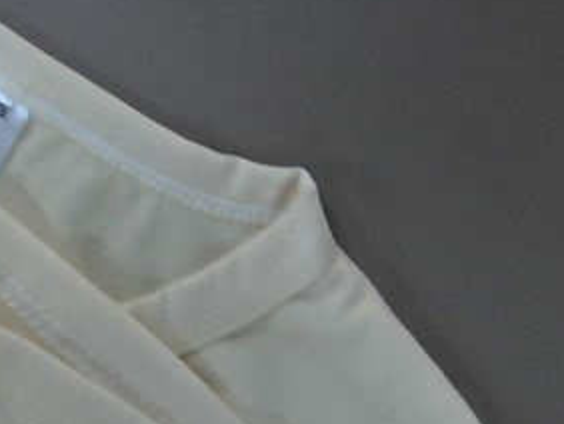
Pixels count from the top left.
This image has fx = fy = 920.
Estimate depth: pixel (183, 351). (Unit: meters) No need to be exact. 0.24 m
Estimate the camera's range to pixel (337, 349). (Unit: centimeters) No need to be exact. 24 cm
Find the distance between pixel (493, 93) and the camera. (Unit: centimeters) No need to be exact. 25 cm
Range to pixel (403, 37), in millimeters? 247 mm
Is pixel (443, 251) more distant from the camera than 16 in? no
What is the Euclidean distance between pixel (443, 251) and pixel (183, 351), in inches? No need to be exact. 3 in
